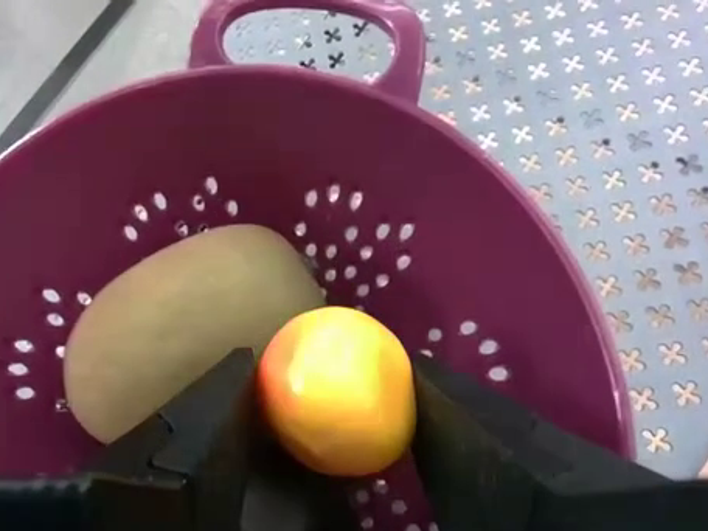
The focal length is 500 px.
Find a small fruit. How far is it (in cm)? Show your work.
Pixel: (336, 378)
Endpoints: (327, 308), (345, 475)
Apparent size = sqrt((345 - 327)^2 + (475 - 308)^2) = 168 px
Actual size ≈ 3.0 cm
Depth = focal length * actual size / apparent size = 500 * 3.0 / 168 = 8.9 cm
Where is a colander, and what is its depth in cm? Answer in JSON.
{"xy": [295, 149], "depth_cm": 12.0}
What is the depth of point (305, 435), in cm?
8.6
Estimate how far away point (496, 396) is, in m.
0.082
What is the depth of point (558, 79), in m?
0.169
